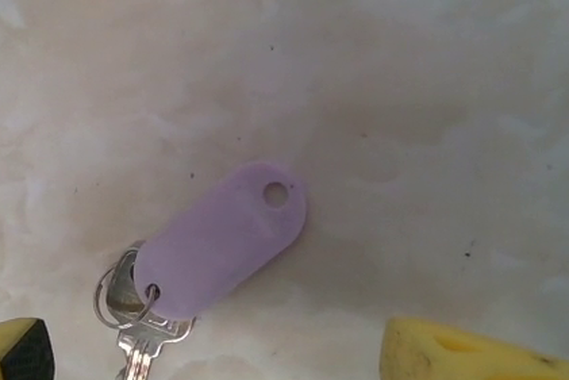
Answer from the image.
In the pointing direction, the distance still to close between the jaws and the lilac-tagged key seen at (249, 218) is 40 millimetres.
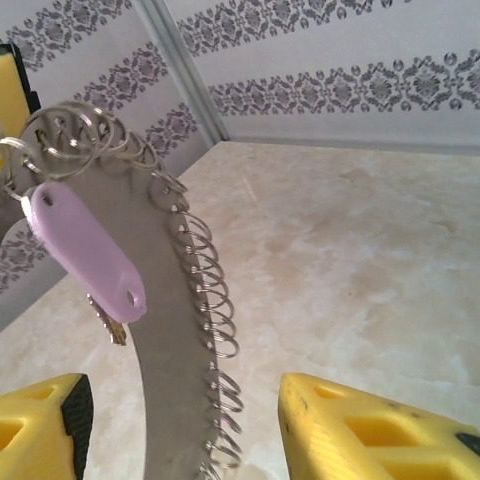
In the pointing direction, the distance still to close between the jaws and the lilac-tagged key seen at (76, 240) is 30 millimetres.
